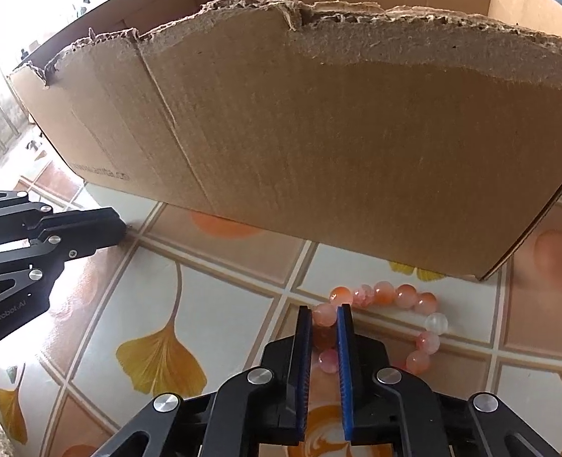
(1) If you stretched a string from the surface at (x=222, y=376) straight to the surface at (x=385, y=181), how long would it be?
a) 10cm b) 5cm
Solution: a
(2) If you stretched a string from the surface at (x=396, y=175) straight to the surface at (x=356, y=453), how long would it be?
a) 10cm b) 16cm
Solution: a
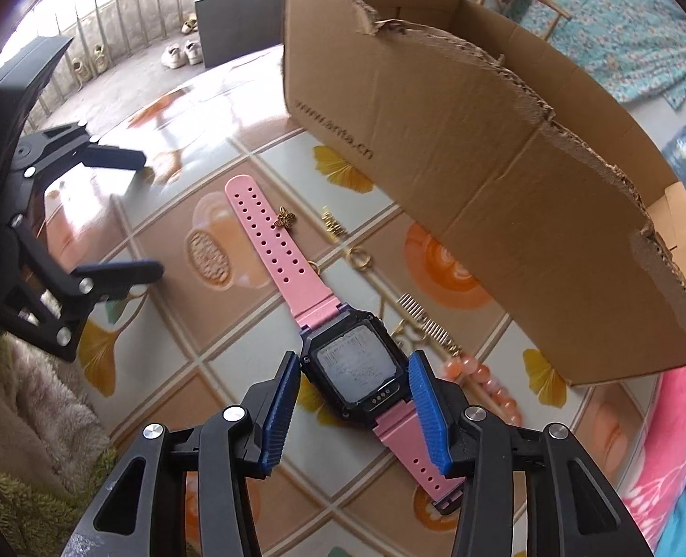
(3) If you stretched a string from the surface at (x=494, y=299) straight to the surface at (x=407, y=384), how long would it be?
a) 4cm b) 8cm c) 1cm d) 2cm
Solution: b
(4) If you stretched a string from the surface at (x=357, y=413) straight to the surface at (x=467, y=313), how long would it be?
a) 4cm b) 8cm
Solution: b
